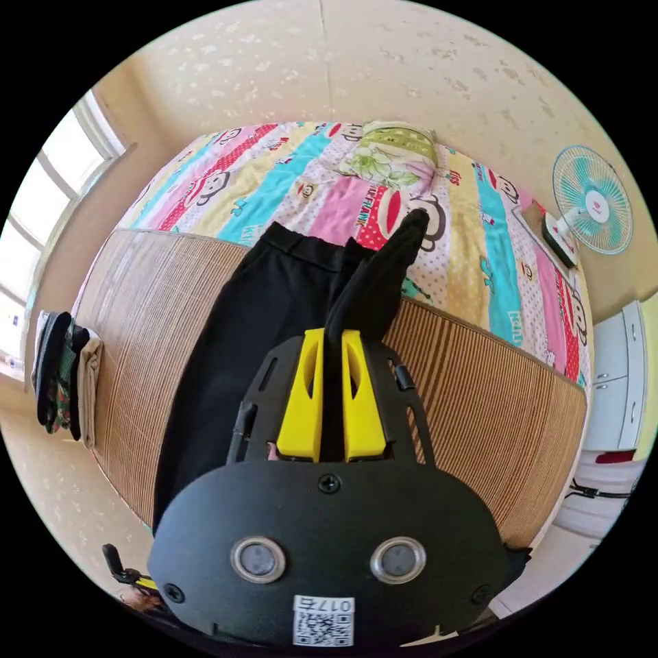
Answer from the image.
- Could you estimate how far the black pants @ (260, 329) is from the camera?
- 30.7 centimetres
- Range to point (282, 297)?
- 31.7 centimetres
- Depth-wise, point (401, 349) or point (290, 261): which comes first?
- point (401, 349)
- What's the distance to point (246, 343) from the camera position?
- 30.2 centimetres
